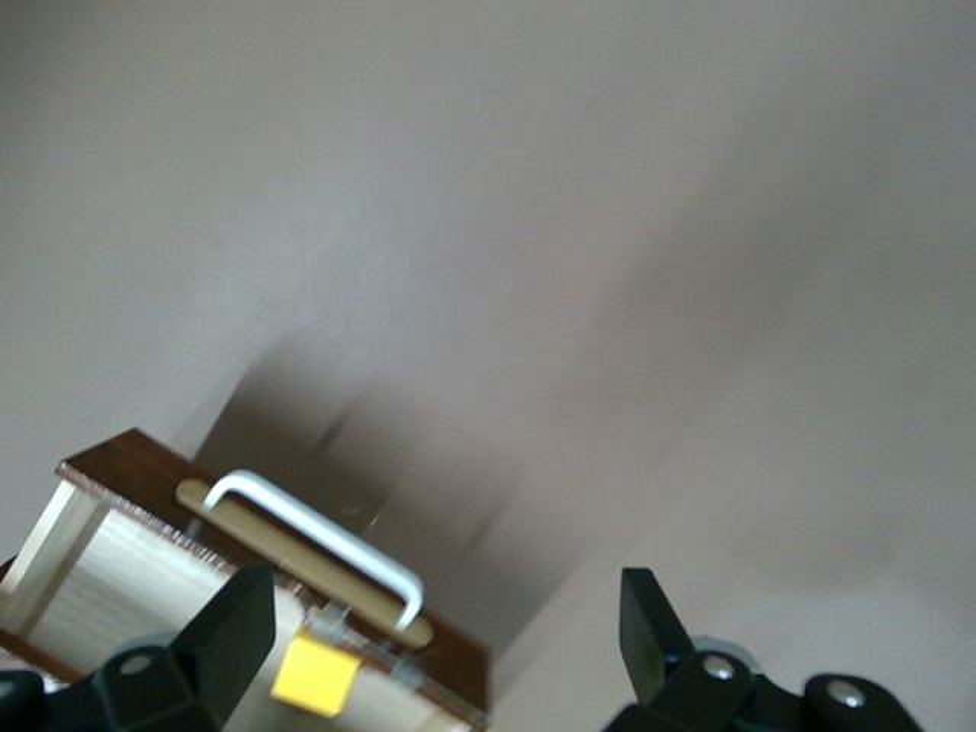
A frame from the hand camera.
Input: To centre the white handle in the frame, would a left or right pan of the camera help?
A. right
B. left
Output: B
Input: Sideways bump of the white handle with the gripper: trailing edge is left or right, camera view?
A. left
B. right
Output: B
